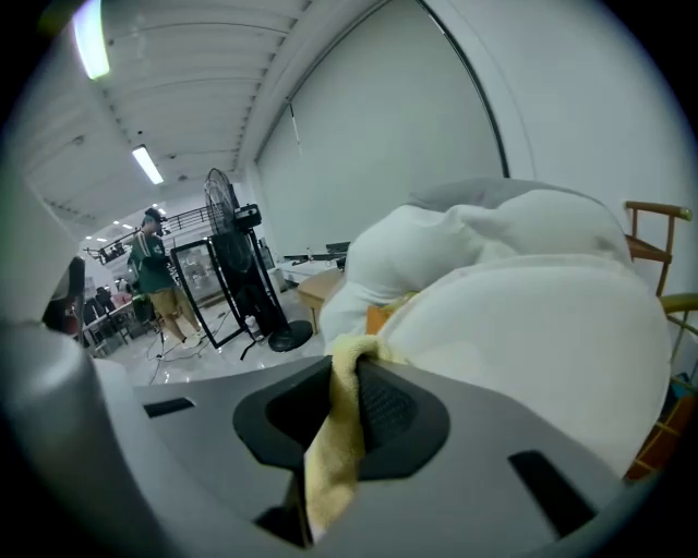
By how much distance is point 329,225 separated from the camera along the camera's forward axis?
1814mm

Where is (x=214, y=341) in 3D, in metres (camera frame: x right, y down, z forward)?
(-1.342, 0.660, 1.274)

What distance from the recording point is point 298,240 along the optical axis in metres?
2.546

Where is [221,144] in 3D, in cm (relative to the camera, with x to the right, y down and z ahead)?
(-243.7, -246.3, 212.0)

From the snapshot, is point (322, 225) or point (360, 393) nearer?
point (360, 393)

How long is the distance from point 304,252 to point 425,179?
202.6 centimetres

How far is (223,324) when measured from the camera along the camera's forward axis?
176.5 cm

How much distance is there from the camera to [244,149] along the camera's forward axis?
2.388 metres

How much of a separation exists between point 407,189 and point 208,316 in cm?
317.9

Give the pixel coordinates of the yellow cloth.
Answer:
[331, 463]

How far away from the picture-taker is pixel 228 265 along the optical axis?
1381 millimetres

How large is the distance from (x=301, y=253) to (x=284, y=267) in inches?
23.63

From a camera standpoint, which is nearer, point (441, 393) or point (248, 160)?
point (441, 393)

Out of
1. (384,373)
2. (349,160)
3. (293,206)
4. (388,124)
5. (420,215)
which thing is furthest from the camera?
(293,206)

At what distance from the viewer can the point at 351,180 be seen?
1.341 meters

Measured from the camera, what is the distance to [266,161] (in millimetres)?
2438

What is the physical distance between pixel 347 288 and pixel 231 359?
1415 mm

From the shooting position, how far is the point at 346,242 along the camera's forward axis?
5.646 ft
